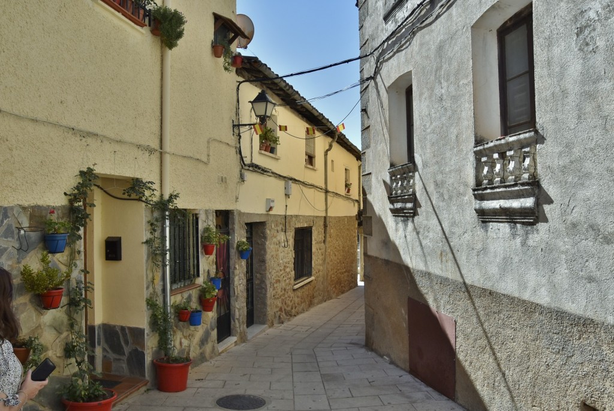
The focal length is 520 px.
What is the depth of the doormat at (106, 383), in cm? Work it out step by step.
Edges: (93, 379), (122, 382)
Real size ≈ 34.5 cm
Apparent size = √((122 − 93)² + (382 − 379)²) = 29 px
Distance from the camera = focal length × real size ÷ apparent size = 520 × 34.5 ÷ 29 = 618.6 cm
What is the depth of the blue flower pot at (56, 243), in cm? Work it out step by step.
Edges: (44, 240), (67, 240)
Real size ≈ 21.1 cm
Apparent size = 67 − 44 = 23 px
Distance from the camera = focal length × real size ÷ apparent size = 520 × 21.1 ÷ 23 = 477.0 cm
